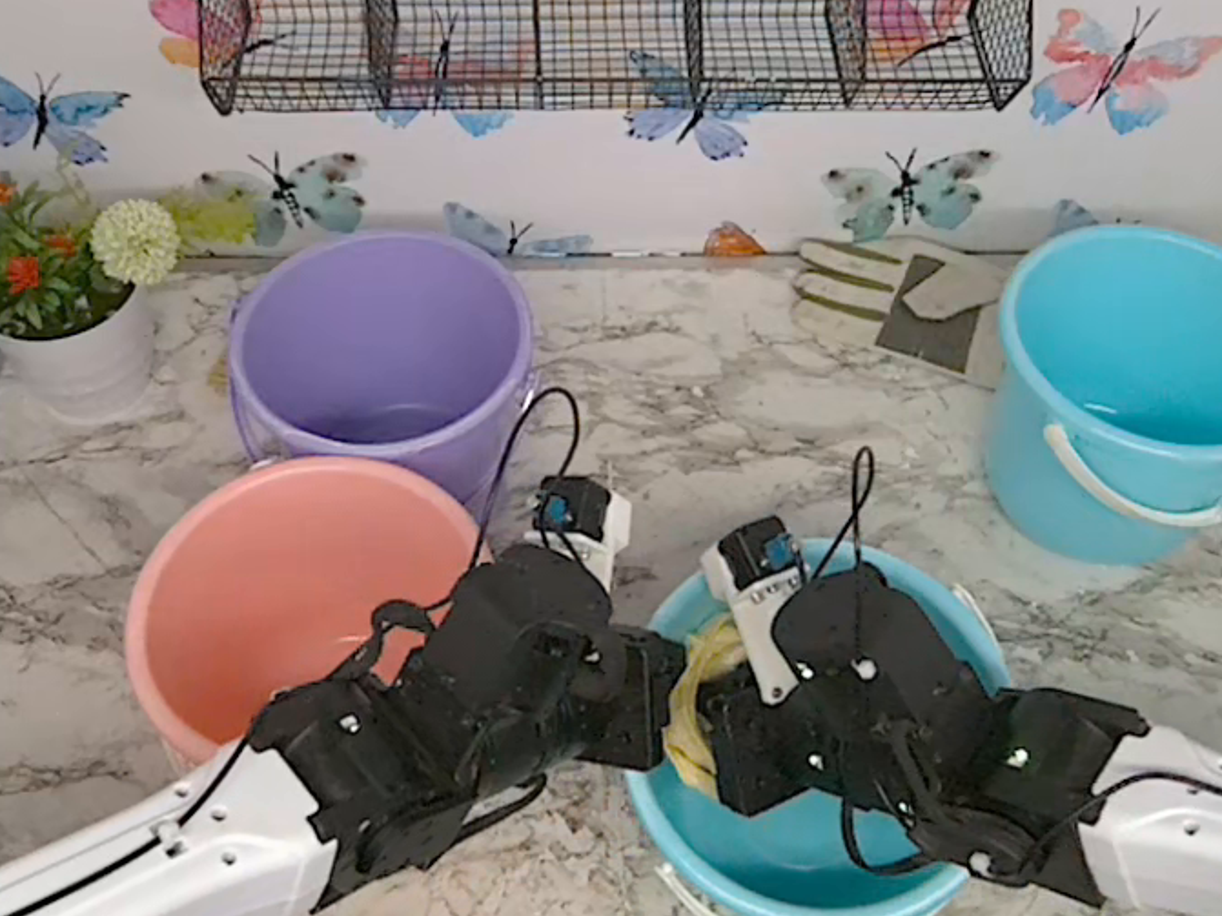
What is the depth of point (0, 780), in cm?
93.1
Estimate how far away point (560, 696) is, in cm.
61.5
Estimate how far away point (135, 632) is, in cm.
79.2
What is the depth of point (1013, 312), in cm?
95.5
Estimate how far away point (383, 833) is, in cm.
55.9
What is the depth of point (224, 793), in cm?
53.0
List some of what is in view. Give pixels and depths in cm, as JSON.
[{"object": "potted flower plant", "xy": [57, 294], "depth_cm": 102.0}]
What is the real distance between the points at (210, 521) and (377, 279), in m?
0.230
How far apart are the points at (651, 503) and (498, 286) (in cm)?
22.1
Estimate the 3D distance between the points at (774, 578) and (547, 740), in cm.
15.4
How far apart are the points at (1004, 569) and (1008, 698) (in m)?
0.414
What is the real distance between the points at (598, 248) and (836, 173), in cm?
22.8
